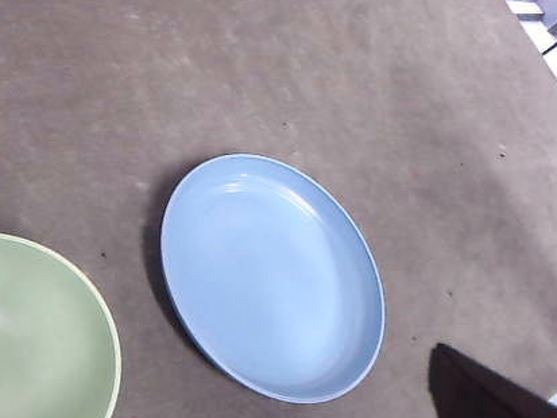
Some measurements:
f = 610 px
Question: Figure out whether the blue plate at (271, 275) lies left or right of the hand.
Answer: right

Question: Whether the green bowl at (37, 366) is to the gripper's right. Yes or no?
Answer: no

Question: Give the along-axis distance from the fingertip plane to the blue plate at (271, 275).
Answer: ~33 centimeters

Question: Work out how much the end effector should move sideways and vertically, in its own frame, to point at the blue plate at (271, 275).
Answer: right 4 centimeters and down 14 centimeters

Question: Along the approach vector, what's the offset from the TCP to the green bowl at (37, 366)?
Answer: ~20 centimeters

